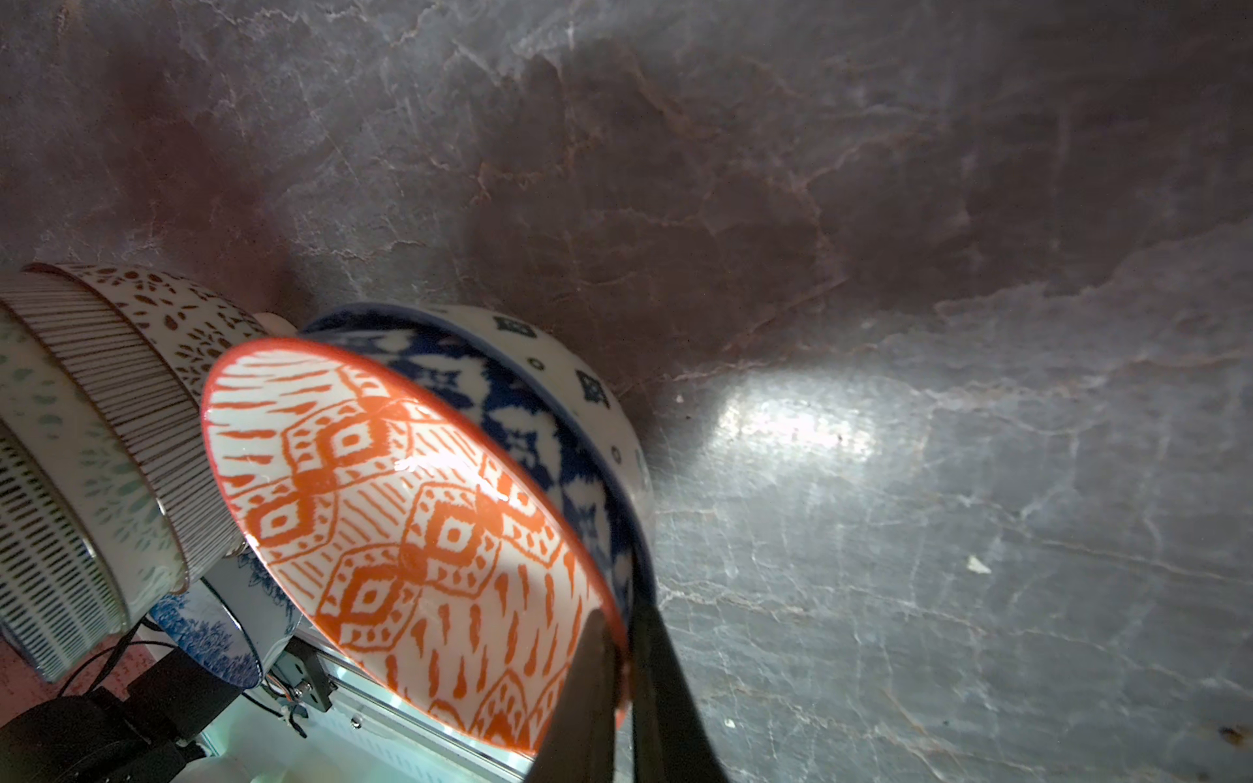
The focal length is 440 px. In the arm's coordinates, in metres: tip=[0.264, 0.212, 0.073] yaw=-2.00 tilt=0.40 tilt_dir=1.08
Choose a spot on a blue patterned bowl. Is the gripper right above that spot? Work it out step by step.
Blue patterned bowl: at (542, 420)
Where the gripper would land: (694, 469)
Error right in the image ≈ -0.015 m
Error up in the image ≈ 0.047 m
Image right, in the arm's axes = (cos(yaw), sin(yaw)) = (cos(-2.00), sin(-2.00)) = (-0.416, -0.909)
Image up, in the arm's axes = (-sin(yaw), cos(yaw)) = (0.909, -0.416)
Move = error right * image right + error up * image up = -0.015 * (-0.416, -0.909) + 0.047 * (0.909, -0.416) = (0.049, -0.006) m
New position = tip + move = (0.264, 0.212) + (0.049, -0.006) = (0.313, 0.206) m
Length of the move = sqrt(0.049^2 + (-0.006)^2) = 0.049 m
Lined up (within 0.02 m)? 0.049 >= 0.02, so no
